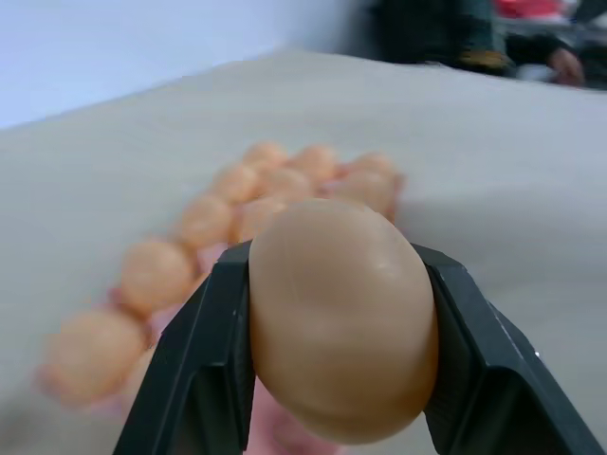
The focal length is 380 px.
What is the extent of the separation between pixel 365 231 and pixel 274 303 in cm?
2.2

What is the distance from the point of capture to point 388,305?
6.7 centimetres

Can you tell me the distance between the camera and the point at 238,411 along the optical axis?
6.3 centimetres

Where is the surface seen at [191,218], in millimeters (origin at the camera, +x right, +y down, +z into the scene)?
(-75, -7, 254)

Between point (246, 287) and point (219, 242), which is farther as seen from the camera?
point (219, 242)

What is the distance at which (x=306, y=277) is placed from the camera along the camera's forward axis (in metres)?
0.070

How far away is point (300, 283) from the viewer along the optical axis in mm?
70

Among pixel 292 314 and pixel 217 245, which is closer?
pixel 292 314

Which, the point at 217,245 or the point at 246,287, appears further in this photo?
the point at 217,245

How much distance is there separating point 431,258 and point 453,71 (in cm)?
78.2

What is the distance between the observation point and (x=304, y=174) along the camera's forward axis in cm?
30.2

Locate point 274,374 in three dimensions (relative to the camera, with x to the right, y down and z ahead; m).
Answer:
(-0.005, 0.027, 0.069)

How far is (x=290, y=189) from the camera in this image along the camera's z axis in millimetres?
278

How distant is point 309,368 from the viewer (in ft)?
0.217

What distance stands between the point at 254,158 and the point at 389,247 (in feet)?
0.887

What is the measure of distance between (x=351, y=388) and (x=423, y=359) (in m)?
0.014

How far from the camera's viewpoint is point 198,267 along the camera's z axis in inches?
9.08

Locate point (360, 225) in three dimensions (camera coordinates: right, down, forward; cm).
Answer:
(1.2, -0.1, 7.4)

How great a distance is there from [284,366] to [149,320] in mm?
159

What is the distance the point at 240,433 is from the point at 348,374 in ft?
0.073

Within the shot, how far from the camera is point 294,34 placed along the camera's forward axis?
0.823m
